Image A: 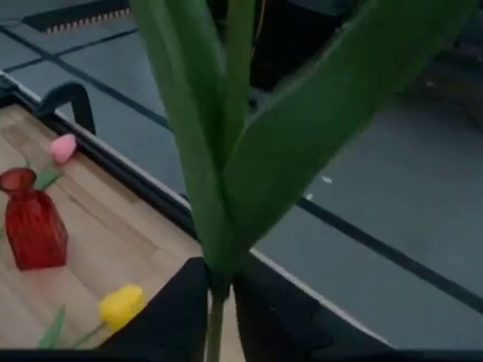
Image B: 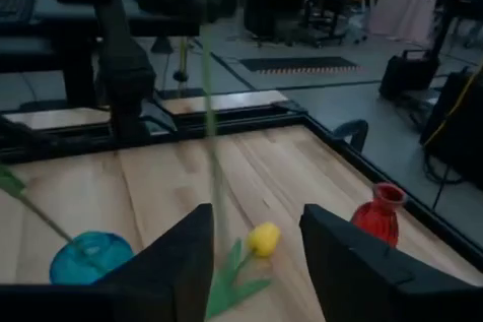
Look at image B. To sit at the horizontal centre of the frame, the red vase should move left.
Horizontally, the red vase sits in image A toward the left.
